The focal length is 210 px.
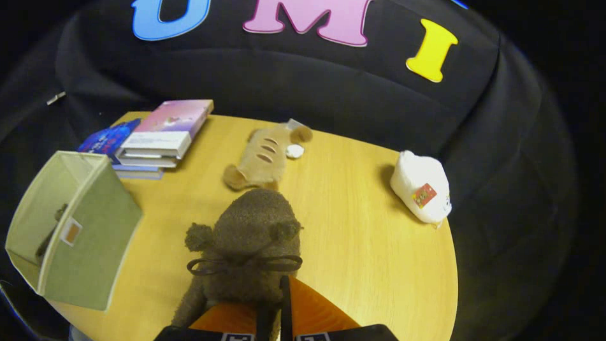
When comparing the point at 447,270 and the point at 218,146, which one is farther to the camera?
the point at 218,146

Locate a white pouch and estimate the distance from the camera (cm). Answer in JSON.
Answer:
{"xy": [422, 187], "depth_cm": 37.3}

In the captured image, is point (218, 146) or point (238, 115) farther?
point (238, 115)

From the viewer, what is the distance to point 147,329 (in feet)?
0.536

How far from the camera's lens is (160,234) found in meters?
0.308

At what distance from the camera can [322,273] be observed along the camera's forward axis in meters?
0.313

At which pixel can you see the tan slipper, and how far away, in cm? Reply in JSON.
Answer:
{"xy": [262, 157], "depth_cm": 42.0}

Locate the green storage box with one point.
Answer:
(74, 231)

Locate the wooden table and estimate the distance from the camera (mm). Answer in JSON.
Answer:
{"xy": [361, 253], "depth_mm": 354}

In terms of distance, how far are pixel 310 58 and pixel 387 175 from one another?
43.6cm

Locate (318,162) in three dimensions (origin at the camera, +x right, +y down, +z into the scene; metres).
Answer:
(0.041, -0.025, 0.530)

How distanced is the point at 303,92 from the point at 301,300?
0.641 meters

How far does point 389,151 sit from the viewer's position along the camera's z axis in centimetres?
63.6

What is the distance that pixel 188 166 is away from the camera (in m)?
0.454

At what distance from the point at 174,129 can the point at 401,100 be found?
671 mm

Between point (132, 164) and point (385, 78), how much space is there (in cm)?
74.6

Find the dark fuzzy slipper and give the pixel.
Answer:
(245, 246)

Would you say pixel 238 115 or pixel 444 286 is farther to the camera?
pixel 238 115

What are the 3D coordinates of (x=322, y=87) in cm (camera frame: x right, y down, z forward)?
(6.7, -29.8, 60.7)

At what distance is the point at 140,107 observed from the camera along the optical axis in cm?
65.6

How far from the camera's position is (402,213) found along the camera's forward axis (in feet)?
1.467

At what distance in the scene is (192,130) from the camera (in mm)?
423
